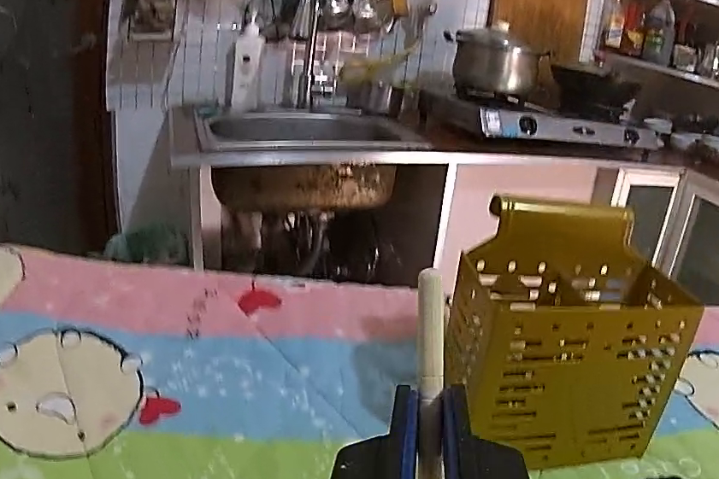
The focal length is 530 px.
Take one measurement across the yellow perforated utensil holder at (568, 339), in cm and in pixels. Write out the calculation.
Actual span ~ 18.2 cm
Edge pixels: (552, 466), (592, 205)
Apparent span = sqrt((592 - 552)**2 + (466 - 205)**2) = 264 px
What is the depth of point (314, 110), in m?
1.41
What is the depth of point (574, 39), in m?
1.85
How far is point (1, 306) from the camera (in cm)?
37.2
